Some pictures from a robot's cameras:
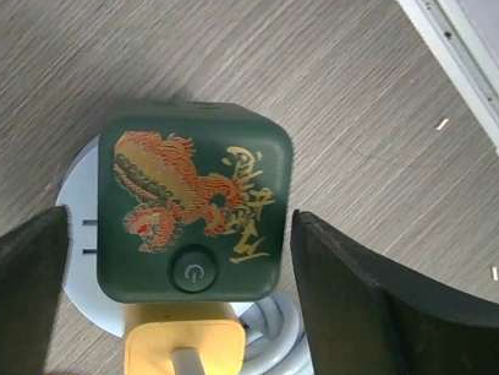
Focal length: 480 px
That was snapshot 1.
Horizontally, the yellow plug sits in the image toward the left.
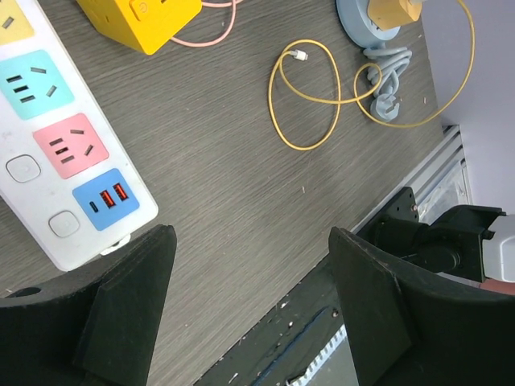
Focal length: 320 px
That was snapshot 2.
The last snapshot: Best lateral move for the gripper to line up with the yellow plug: right.
